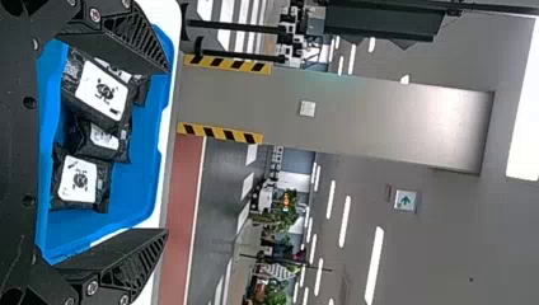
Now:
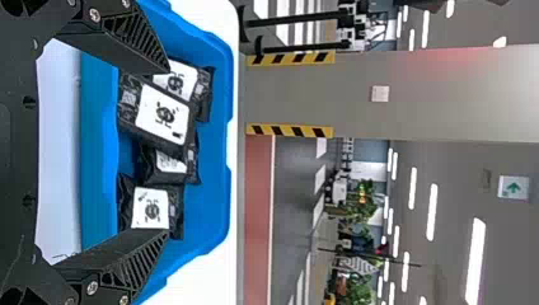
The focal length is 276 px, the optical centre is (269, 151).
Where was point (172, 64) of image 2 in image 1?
hidden
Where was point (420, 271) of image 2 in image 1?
[331, 275]
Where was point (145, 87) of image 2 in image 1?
[87, 62]
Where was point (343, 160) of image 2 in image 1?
[272, 170]
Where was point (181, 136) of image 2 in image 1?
[118, 113]
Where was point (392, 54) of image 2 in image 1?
[322, 74]
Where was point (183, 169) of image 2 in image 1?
[115, 146]
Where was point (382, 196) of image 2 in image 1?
[304, 206]
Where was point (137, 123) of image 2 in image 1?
[77, 95]
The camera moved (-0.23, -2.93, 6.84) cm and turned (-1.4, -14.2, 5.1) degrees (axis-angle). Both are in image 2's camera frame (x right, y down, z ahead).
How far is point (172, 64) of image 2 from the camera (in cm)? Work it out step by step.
Match in image 1: hidden, so can't triangulate
Depth ≈ 36.8 cm
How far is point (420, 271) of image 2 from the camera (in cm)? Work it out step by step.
Match in image 1: (331, 275)
Lens distortion: small
With the camera's turn undone = (331, 275) rotated by (1.4, 14.2, -5.1) degrees = (420, 269)
Disparity in y = 269 - 271 = -2 px, too small to triangulate
Depth ≈ 681.4 cm
